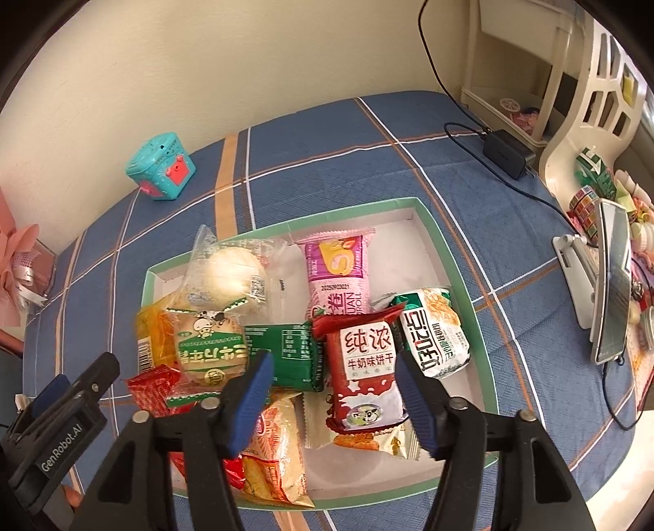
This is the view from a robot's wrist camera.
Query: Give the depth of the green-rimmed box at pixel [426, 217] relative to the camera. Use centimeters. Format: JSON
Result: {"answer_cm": 20.8}
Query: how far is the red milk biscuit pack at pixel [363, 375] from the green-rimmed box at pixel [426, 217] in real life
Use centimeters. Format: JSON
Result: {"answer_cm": 14.8}
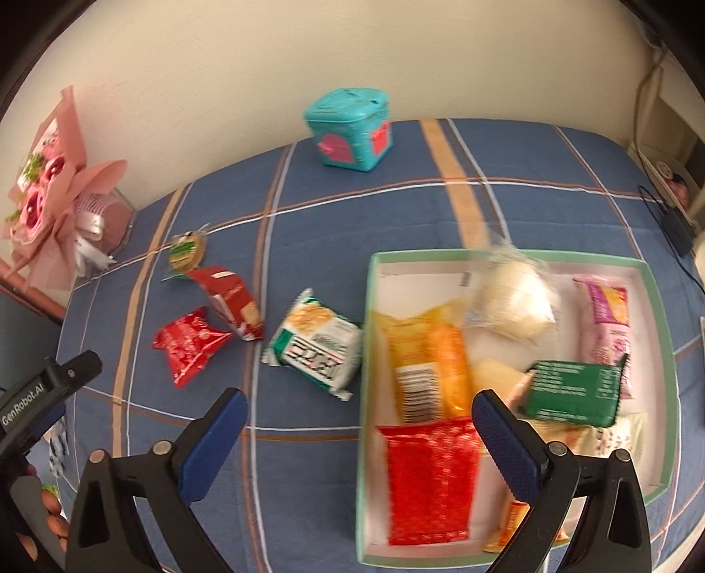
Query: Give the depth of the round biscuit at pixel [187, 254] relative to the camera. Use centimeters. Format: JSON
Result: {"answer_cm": 27.2}
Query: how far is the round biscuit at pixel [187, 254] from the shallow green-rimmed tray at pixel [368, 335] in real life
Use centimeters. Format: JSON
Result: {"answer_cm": 24.1}
